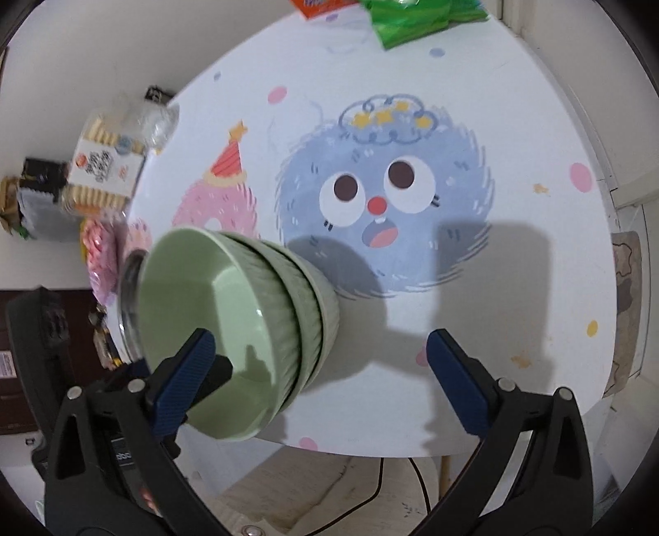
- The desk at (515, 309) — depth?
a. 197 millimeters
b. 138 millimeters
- b.
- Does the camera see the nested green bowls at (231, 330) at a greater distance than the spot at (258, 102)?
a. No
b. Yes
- a.
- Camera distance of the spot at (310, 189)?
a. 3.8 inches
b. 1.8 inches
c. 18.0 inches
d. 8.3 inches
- d.
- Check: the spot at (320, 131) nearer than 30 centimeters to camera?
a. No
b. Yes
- b.
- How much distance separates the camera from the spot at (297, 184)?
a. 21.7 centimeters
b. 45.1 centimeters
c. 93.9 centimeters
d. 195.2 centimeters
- a.
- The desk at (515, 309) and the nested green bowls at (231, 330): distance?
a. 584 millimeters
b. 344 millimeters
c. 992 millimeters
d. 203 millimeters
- d.
